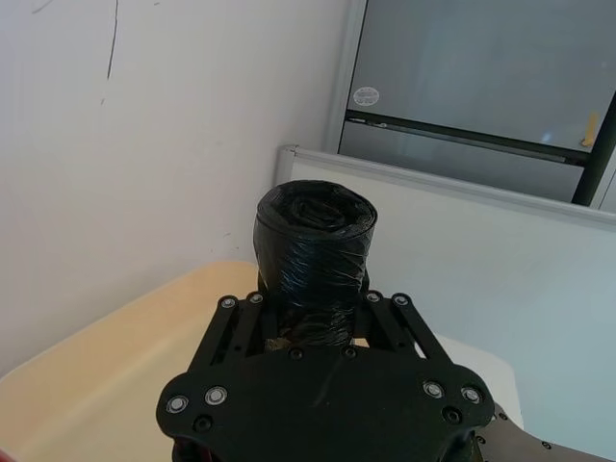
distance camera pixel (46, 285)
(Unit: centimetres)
36.9 centimetres
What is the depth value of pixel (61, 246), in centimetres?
37.2 centimetres
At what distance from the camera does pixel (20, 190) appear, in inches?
12.5 inches
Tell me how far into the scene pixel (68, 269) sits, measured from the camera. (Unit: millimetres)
388 millimetres
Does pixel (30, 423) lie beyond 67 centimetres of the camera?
No
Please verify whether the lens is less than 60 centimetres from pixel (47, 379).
Yes
